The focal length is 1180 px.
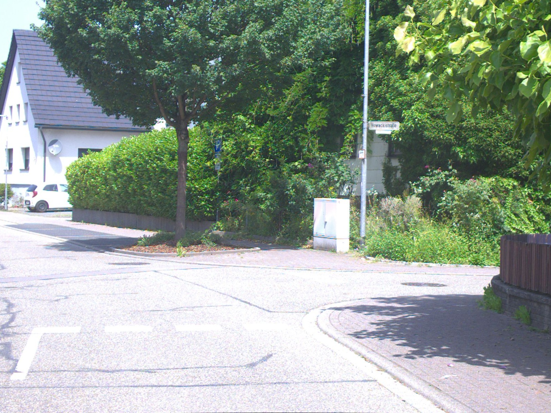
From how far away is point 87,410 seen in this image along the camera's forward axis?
8.17 metres

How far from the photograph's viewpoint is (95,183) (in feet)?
148

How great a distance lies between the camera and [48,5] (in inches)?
963

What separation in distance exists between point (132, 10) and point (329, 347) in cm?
1326

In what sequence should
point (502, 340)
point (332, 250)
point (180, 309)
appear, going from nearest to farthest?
point (502, 340) < point (180, 309) < point (332, 250)

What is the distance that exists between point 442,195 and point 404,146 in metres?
2.58

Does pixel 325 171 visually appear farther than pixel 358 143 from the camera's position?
No

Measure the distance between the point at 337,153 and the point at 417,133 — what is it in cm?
595

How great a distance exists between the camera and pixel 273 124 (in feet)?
108

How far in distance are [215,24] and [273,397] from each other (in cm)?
1569

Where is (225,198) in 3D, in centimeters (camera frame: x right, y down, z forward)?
(-143, -22, 3373)

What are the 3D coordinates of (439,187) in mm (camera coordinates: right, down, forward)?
(3534, -419, 25421)

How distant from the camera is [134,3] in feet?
82.3

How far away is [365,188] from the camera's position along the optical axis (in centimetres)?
3111

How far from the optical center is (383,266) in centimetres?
2274

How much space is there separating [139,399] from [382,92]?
20.7 m

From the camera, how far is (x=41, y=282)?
60.3 ft

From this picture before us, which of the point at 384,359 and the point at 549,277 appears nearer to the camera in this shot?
the point at 384,359

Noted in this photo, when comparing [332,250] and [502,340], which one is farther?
[332,250]

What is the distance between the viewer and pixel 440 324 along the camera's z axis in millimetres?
12759

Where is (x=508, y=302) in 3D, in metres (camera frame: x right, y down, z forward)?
(2.67, 1.09, 13.55)

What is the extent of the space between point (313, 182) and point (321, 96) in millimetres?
3314

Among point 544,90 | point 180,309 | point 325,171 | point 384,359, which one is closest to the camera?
point 544,90
